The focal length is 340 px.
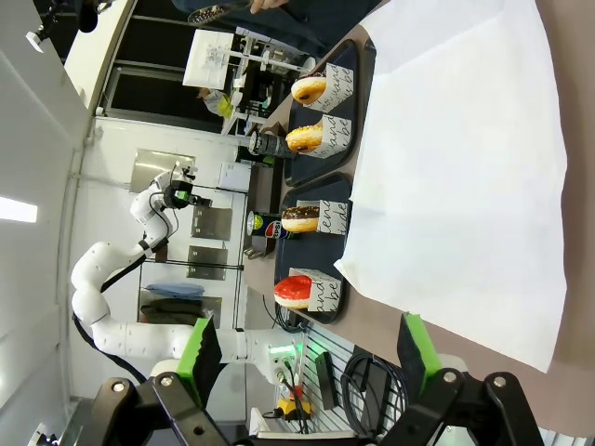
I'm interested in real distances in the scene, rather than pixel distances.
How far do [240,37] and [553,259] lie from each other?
2553 millimetres

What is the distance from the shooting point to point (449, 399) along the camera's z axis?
0.251ft

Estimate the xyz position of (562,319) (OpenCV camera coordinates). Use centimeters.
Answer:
(21.5, 7.3, 20.6)

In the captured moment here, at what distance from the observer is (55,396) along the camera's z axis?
8.252 ft

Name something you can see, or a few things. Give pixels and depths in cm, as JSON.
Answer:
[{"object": "white paper", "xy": [456, 166], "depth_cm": 32.8}]

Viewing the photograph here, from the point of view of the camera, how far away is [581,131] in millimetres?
200

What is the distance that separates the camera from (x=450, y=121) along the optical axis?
340 millimetres

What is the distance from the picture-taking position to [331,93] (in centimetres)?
55.8

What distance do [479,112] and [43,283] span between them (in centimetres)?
339.4

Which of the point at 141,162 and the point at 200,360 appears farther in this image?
the point at 141,162

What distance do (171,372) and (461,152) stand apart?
33.8 centimetres

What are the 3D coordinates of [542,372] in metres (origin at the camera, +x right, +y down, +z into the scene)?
(0.206, 0.120, 0.212)

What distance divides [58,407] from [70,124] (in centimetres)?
291.9

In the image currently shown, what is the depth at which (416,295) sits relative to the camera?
1.183ft

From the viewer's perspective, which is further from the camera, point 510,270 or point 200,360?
point 510,270

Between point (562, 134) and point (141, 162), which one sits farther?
point (141, 162)

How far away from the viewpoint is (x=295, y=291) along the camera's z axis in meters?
0.55

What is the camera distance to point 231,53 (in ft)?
7.13
